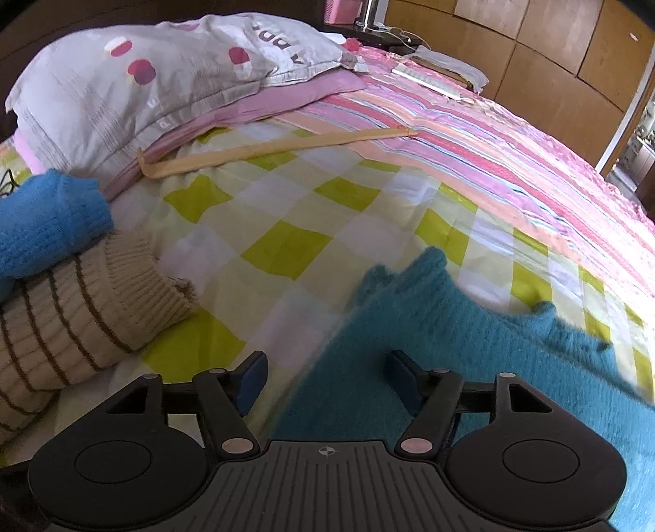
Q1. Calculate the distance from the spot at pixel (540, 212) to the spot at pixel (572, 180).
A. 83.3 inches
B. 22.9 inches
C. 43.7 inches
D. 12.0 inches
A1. D. 12.0 inches

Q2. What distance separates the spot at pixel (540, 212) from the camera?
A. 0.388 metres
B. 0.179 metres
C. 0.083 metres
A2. A. 0.388 metres

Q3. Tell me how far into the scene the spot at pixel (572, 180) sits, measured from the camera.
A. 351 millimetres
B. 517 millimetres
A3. B. 517 millimetres

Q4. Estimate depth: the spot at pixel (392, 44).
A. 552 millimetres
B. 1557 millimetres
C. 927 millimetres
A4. C. 927 millimetres

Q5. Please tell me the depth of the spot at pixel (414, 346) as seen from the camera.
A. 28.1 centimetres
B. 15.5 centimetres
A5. B. 15.5 centimetres

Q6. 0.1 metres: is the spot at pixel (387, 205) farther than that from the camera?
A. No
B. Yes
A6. B. Yes

